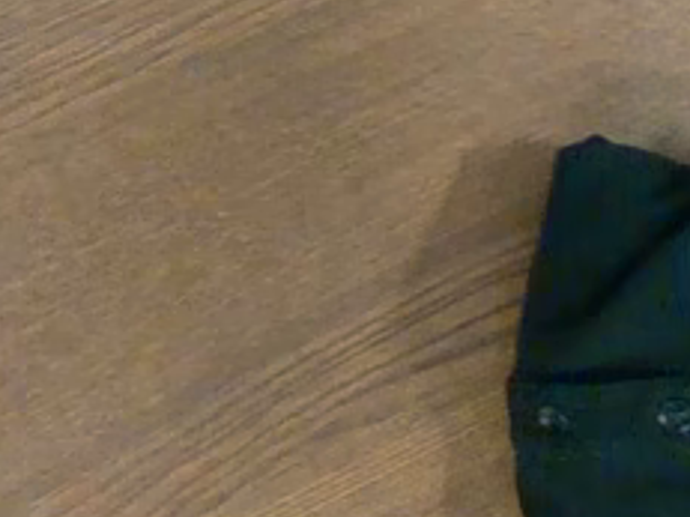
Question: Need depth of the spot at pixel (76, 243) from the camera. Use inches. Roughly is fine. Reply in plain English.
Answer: About 16 inches from the camera.

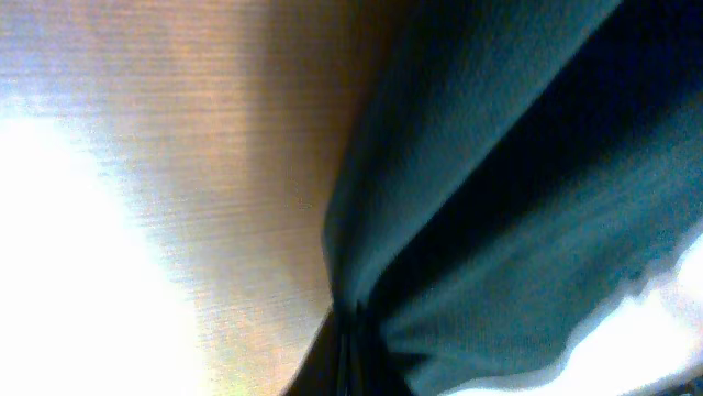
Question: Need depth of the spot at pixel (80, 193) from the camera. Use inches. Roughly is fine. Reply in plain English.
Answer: About 3 inches from the camera.

